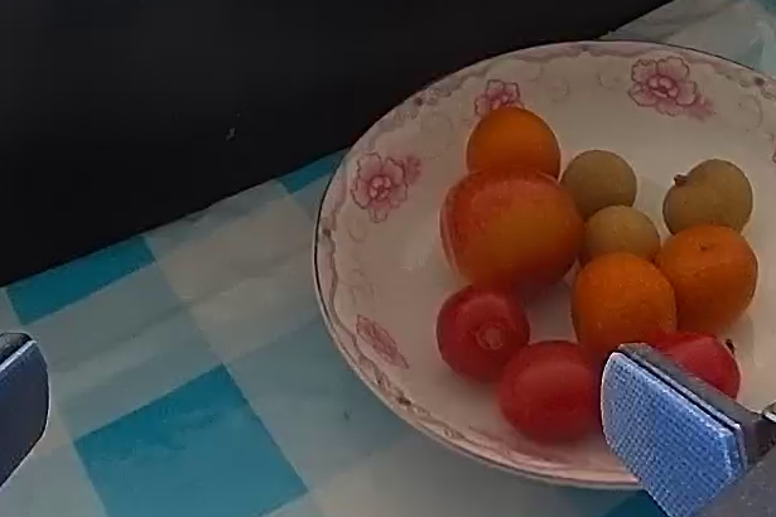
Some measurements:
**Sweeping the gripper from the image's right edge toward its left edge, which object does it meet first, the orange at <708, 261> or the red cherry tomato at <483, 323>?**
The orange

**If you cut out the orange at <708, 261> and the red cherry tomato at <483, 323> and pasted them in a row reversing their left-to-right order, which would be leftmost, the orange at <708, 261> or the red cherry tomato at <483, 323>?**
The orange

